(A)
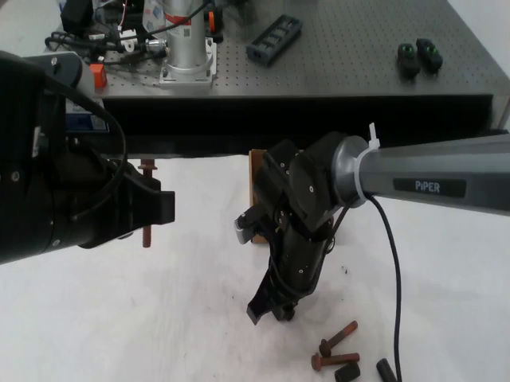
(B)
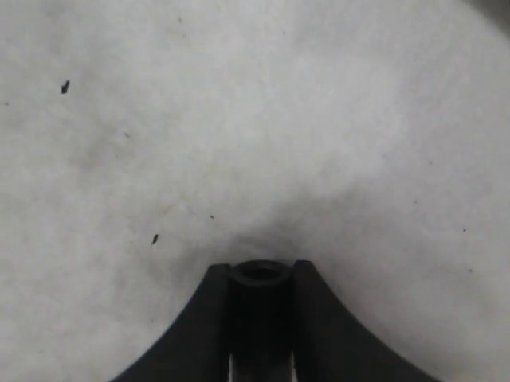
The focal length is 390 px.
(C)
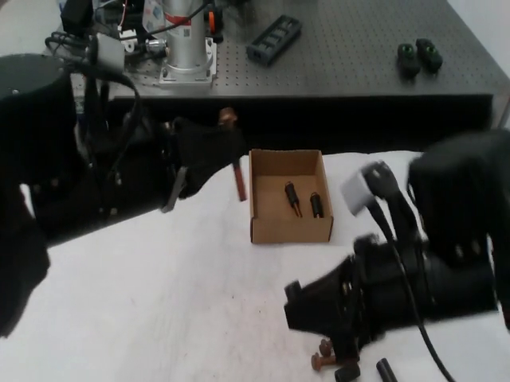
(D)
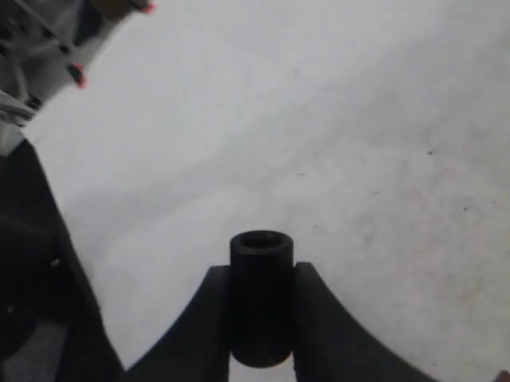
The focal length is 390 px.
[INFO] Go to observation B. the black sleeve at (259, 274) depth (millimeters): 114
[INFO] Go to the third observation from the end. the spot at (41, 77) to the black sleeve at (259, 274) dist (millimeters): 94
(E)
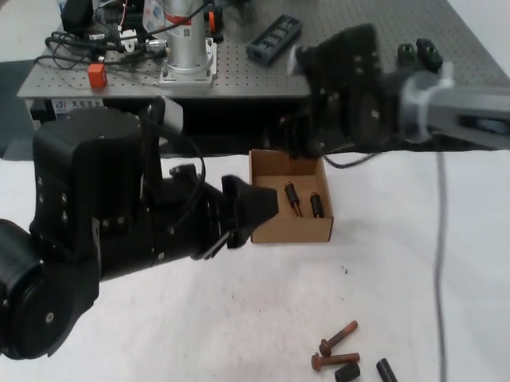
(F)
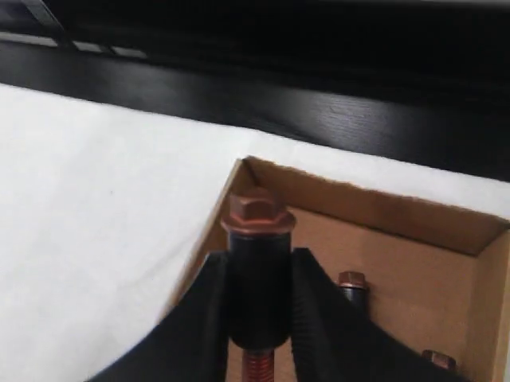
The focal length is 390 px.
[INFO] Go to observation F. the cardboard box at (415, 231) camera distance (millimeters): 219
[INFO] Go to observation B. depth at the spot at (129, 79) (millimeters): 126
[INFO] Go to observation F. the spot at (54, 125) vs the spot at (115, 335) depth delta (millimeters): 90
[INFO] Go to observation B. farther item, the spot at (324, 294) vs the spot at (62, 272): spot at (62, 272)
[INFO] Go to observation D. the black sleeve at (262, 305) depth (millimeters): 105
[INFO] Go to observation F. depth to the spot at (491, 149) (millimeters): 244
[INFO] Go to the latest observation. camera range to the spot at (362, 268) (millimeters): 220
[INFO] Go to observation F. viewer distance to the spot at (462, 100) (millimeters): 265
